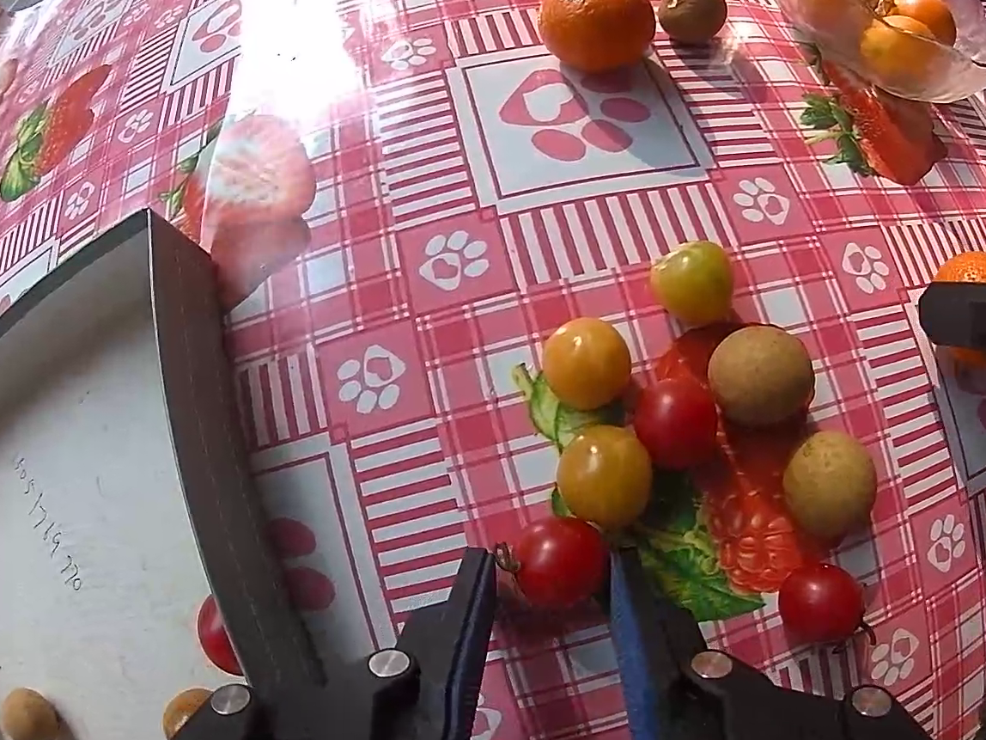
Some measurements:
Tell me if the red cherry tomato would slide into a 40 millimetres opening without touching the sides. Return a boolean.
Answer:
true
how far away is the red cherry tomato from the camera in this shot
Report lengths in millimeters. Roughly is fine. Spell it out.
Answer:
one hundred thirteen millimetres
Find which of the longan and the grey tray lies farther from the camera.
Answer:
the longan
